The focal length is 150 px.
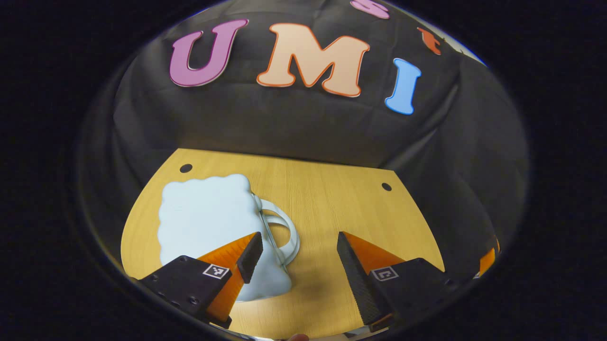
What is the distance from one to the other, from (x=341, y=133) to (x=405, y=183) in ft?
1.840

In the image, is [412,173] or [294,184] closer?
[294,184]

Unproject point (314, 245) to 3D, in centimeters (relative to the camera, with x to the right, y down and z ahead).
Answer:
(3.0, 22.1, 36.5)

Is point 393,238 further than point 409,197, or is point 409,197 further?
point 409,197

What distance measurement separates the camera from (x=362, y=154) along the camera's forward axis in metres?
0.615

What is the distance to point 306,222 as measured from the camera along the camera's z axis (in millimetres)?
419

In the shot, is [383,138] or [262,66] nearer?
[262,66]

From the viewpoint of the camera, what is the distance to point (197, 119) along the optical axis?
1.429 feet

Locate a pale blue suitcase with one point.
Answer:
(204, 213)

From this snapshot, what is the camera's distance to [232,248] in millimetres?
102

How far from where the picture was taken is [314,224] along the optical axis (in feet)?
1.374

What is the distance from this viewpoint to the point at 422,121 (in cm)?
48.8

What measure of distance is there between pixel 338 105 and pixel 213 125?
45.9 cm

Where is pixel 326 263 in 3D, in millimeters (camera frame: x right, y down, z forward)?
(60, 264, 327)

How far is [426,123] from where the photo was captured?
1.625 ft

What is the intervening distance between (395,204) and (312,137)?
1.536 feet

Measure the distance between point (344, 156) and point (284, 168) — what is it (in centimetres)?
25.9

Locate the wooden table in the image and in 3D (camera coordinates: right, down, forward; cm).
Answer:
[327,199], at (8.2, 10.0, 50.6)

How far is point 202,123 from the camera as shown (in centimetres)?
45.6
